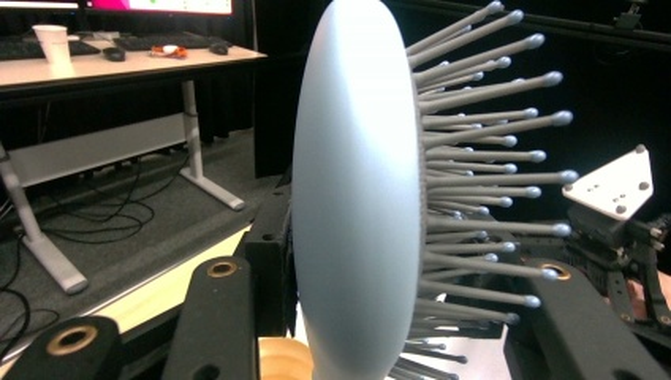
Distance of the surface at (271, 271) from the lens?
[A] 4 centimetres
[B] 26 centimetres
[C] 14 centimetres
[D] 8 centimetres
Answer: D
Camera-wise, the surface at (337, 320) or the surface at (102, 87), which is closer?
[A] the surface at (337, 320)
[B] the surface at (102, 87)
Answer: A
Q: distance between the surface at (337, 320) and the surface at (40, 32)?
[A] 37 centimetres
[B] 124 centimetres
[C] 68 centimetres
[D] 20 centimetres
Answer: B
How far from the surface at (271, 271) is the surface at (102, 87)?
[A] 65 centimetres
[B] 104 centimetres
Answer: B
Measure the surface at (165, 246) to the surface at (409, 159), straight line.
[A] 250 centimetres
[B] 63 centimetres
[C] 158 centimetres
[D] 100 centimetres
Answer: C
